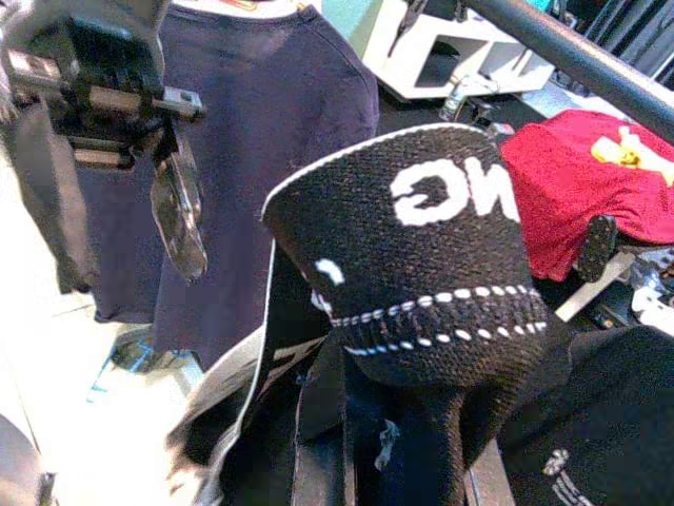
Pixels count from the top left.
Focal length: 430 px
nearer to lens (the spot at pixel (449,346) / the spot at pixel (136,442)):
the spot at pixel (449,346)
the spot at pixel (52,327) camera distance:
90.4 cm
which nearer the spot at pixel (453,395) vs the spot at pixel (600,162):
the spot at pixel (453,395)
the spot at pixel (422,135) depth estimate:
6.3 cm
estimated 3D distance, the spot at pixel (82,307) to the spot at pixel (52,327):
7.0 cm
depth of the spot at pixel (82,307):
95.2 cm
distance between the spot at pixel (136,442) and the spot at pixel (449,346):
91.3 cm
